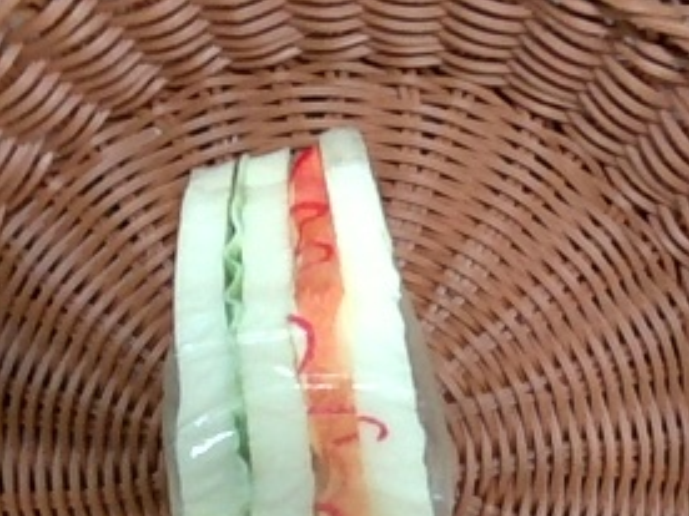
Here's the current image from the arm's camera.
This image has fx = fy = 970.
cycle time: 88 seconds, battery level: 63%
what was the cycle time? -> 88 seconds
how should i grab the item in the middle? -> gently by its sides, without squeezing
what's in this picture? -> a sandwich in clear wrapping, with green and orange-red fillings, sitting in a brown woven basket.
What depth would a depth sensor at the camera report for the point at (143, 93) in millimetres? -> 263 mm.
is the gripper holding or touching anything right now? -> nothing that i can see, no gripper in view
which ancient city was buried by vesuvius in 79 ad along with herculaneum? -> pompeii
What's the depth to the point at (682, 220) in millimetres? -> 261 mm.
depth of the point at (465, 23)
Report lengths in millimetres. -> 249 mm.
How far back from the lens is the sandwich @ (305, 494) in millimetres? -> 172 mm.
